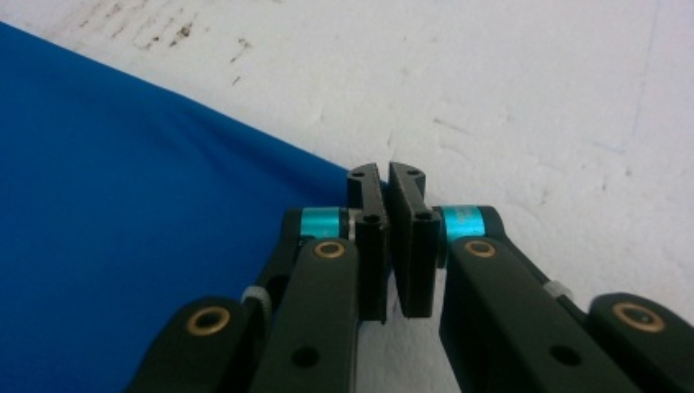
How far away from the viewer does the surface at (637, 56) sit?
14.0 centimeters
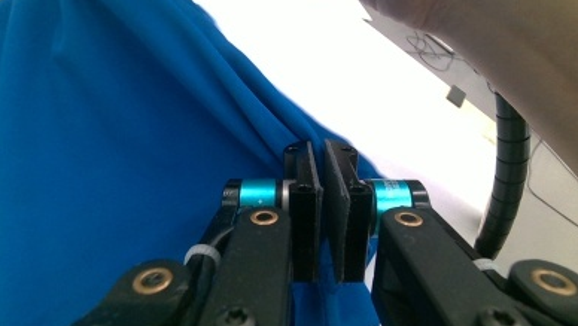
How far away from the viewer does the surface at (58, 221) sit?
12.6 centimeters
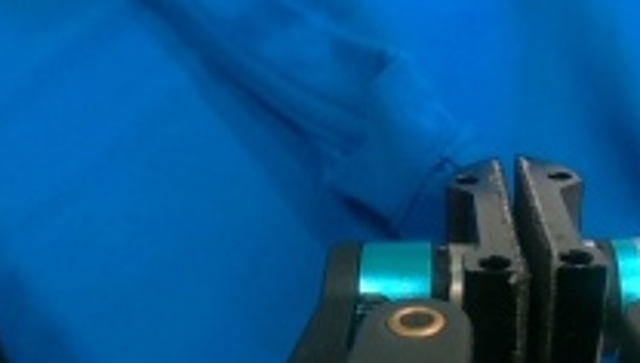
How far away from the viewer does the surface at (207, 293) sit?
13.8 centimeters
